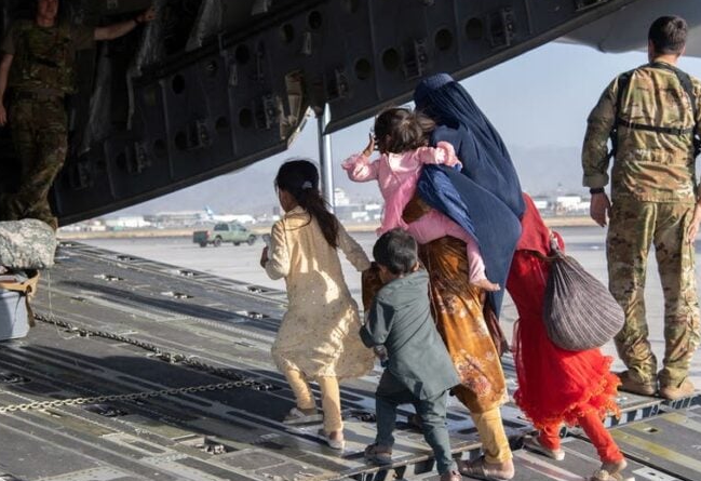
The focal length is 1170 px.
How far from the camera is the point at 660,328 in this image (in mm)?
13150

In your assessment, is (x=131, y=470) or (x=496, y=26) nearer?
(x=131, y=470)

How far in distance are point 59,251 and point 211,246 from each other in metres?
32.2

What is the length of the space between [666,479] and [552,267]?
0.95 meters

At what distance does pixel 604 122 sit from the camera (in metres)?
5.15

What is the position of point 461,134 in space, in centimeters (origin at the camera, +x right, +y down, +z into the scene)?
(40, -38, 420)

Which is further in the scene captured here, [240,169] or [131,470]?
[240,169]

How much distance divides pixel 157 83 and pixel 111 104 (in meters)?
0.44

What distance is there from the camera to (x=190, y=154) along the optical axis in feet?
26.2

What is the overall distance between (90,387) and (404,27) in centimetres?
292

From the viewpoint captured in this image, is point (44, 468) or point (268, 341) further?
point (268, 341)

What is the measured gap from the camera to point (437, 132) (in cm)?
418

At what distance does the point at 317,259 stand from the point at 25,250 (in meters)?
2.26

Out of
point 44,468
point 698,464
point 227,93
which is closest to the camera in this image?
point 44,468

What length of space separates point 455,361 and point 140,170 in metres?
4.51

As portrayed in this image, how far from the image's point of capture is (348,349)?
4465 mm

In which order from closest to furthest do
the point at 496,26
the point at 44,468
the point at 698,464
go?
1. the point at 44,468
2. the point at 698,464
3. the point at 496,26

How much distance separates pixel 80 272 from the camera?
27.7ft

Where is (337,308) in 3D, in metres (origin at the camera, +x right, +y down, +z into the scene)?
(-0.05, 0.26, 4.49)

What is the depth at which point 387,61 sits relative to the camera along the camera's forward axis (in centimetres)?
699

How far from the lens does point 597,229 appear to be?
159ft

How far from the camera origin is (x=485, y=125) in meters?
4.27

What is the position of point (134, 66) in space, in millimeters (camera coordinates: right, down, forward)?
(-1482, -1193, 8039)
